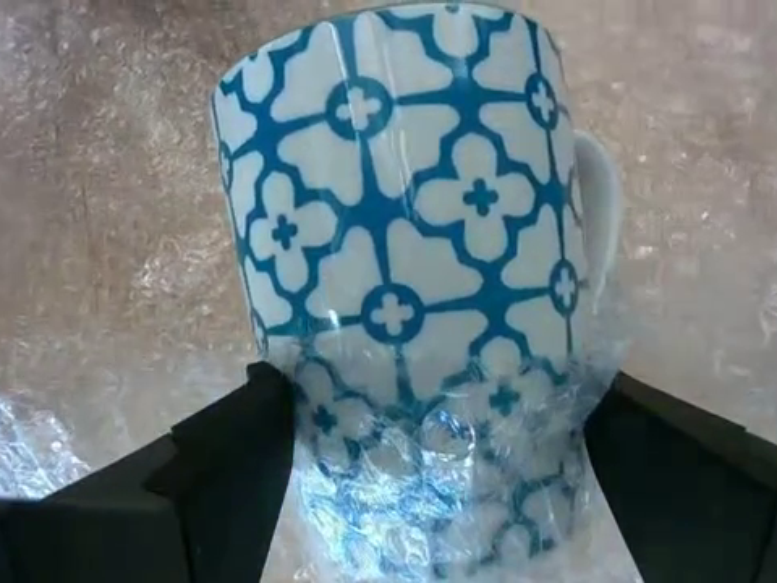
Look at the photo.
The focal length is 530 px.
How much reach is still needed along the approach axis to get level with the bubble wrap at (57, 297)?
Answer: 50 mm
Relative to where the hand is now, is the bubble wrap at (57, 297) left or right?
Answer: Left
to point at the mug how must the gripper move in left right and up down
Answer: 5 mm left; 42 mm up
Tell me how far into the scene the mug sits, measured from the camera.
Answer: 90 mm
